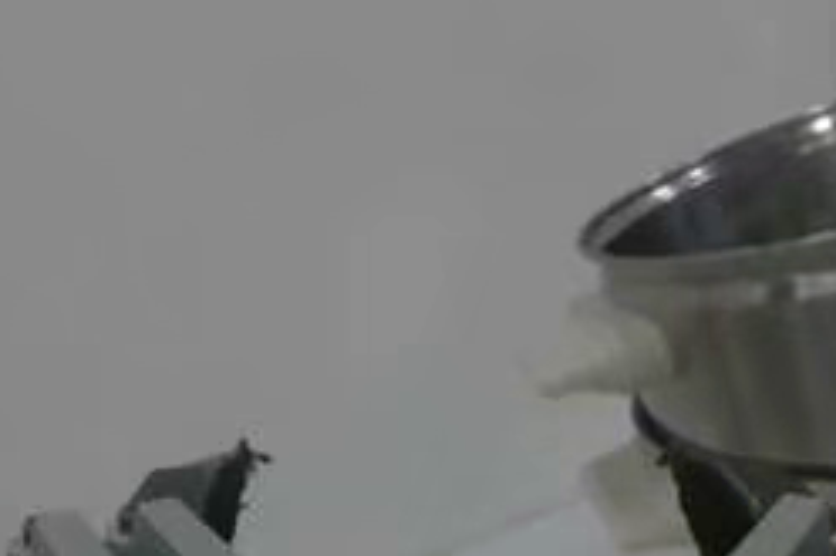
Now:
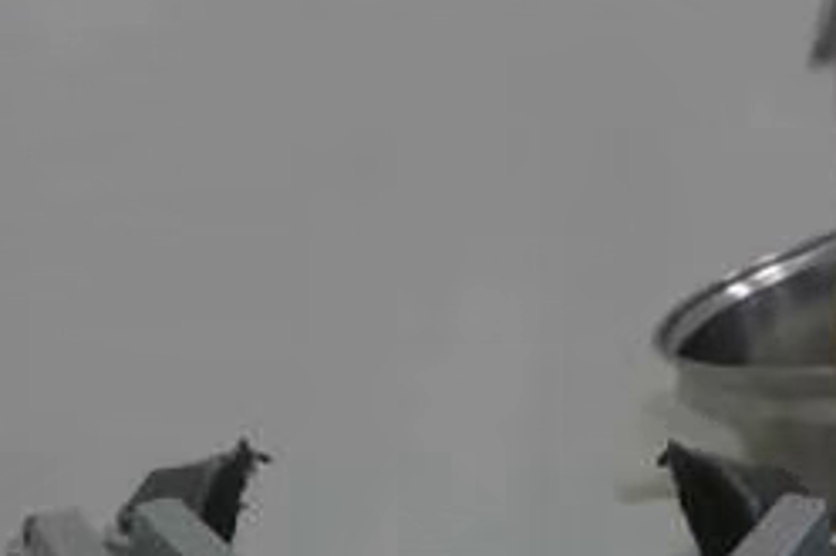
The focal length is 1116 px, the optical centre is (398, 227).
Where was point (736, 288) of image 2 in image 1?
[662, 191]
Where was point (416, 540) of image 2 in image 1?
[357, 465]
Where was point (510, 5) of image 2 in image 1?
out of view
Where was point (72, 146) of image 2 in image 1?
out of view
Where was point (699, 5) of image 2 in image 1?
out of view
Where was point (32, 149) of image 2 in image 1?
out of view
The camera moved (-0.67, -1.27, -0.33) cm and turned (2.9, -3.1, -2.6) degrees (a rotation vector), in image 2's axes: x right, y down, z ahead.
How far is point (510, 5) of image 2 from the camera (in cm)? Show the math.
Match in image 1: out of view, so can't triangulate
Depth: about 70.6 cm
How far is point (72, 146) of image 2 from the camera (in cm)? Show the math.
Match in image 1: out of view, so can't triangulate
Depth: about 68.7 cm
